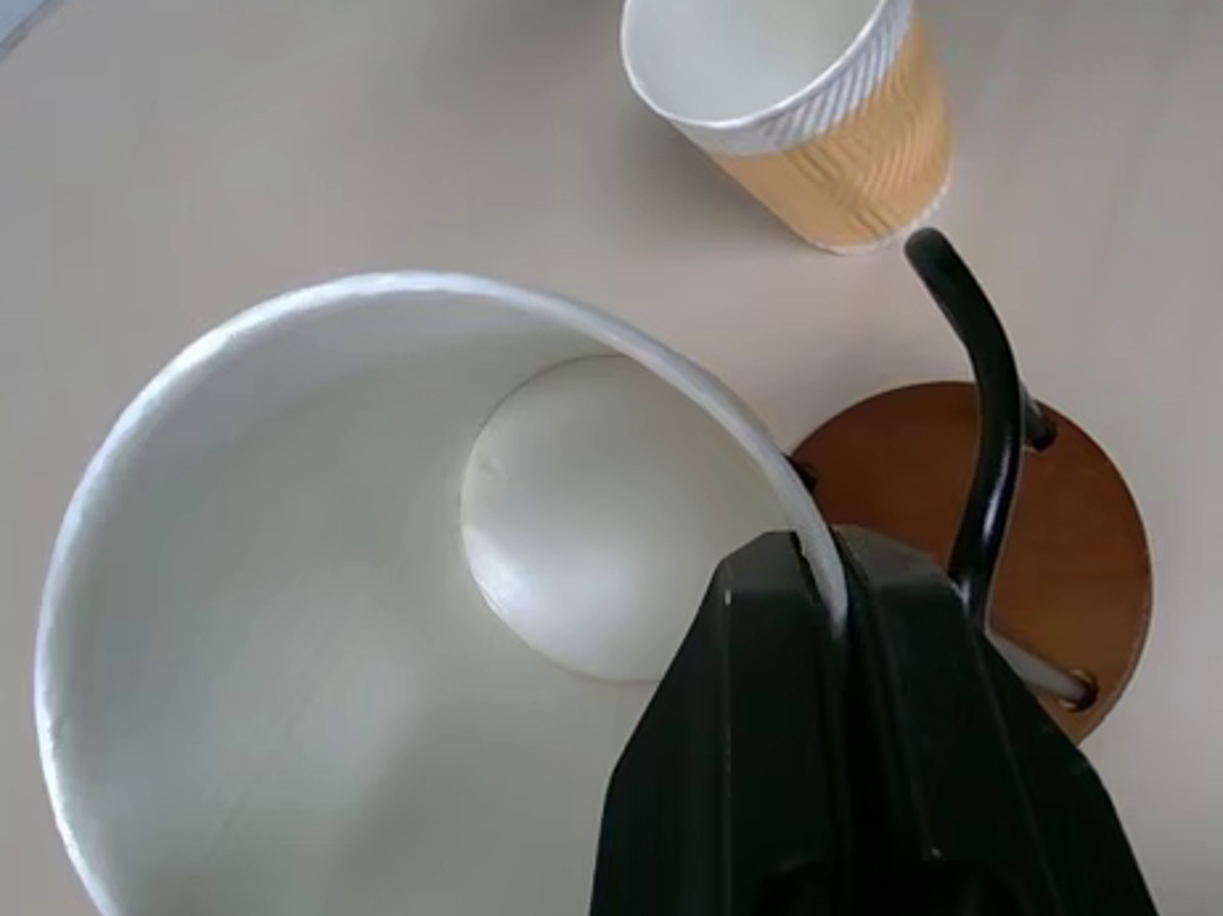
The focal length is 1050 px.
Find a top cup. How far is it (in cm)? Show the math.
Pixel: (771, 30)
Opposite edges: (646, 102), (922, 28)
Size in the image = sqrt((922 - 646)^2 + (102 - 28)^2) = 286 px
Physical size ≈ 6.7 cm
Depth = focal length * physical size / size in the image = 1050 * 6.7 / 286 = 24.6 cm
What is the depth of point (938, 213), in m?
0.301
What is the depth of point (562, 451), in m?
0.151
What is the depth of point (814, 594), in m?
0.079
